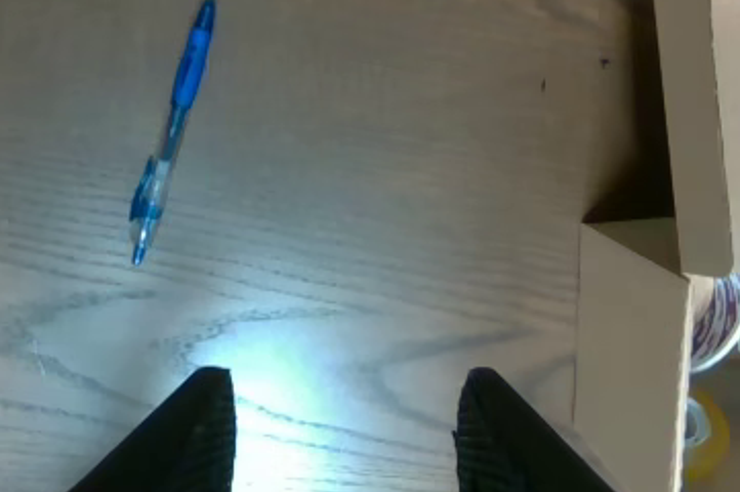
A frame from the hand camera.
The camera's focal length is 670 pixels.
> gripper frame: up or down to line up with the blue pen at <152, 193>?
down
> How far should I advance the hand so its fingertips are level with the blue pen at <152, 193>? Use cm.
23.8 centimeters
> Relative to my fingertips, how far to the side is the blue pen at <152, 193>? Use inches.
3.9 inches to the left
